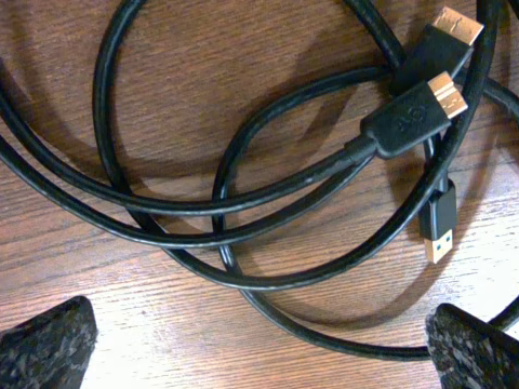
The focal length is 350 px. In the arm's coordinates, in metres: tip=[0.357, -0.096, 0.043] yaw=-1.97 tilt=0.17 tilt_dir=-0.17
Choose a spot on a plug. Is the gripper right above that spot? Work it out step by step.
Plug: pixel (440, 53)
Where the gripper would land: (272, 240)
Error right in the picture: about 0.047 m
Error up in the picture: about 0.071 m
Picture right, in the arm's axes = (cos(yaw), sin(yaw)) = (cos(-1.97), sin(-1.97)) = (-0.389, -0.921)
Picture up, in the arm's axes = (-sin(yaw), cos(yaw)) = (0.921, -0.389)
Move = error right * picture right + error up * picture up = 0.047 * (-0.389, -0.921) + 0.071 * (0.921, -0.389) = (0.047, -0.071) m
Goal = tip + move = (0.357, -0.096) + (0.047, -0.071) = (0.404, -0.167) m
Length of the move = sqrt(0.047^2 + (-0.071)^2) = 0.085 m
Lined up (within 0.02 m)? 0.085 >= 0.02, so no
